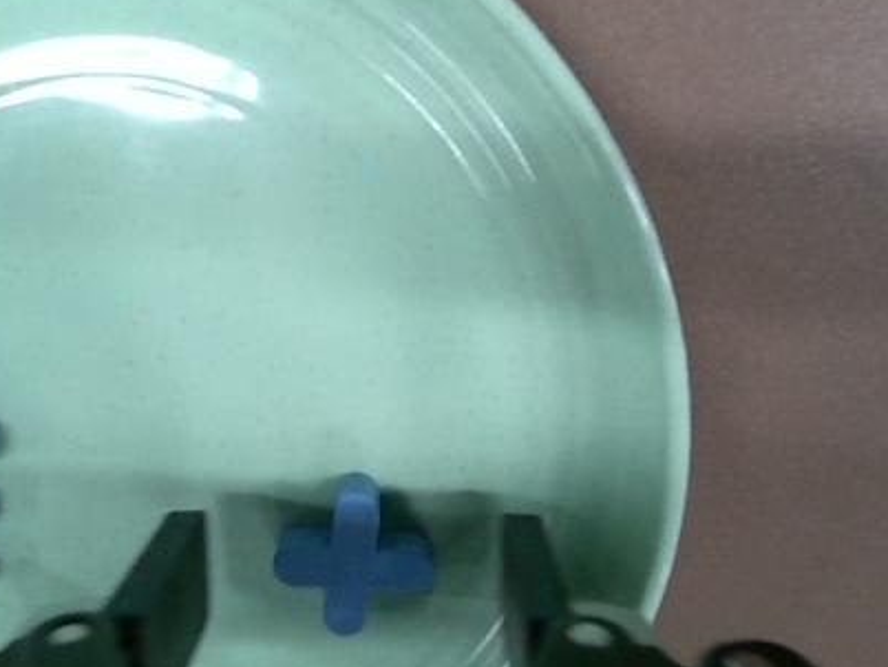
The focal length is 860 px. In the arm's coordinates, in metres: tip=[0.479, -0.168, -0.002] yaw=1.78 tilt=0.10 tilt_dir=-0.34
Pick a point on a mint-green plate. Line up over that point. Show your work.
Mint-green plate: at (115, 133)
Where the gripper would land: (350, 587)
Error right in the image ≈ -0.038 m
Error up in the image ≈ 0.087 m
Image right, in the arm's axes = (cos(yaw), sin(yaw)) = (cos(1.78), sin(1.78)) = (-0.208, 0.978)
Image up, in the arm's axes = (-sin(yaw), cos(yaw)) = (-0.978, -0.208)
Move = error right · image right + error up · image up = -0.038 · (-0.208, 0.978) + 0.087 · (-0.978, -0.208) = (-0.077, -0.055) m
New position = tip + move = (0.479, -0.168) + (-0.077, -0.055) = (0.402, -0.223) m
Length of the move = √((-0.077)² + (-0.055)²) = 0.095 m
Lined up before moving (within 0.02 m)? 0.095 ≥ 0.02, so no
